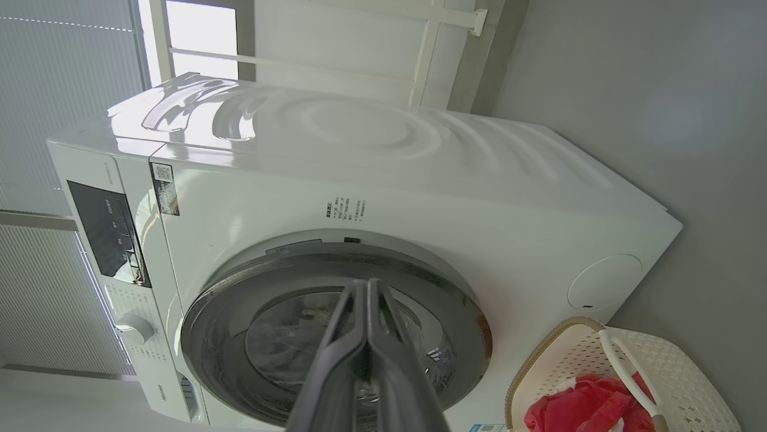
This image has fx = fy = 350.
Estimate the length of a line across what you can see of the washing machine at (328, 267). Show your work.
True size ≈ 76.1 cm
Opposite edges: (80, 231), (616, 310)
Apparent size = √((616 - 80)² + (310 - 231)²) = 542 px
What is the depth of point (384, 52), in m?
1.13
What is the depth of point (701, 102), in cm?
44.7
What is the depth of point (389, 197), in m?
0.41
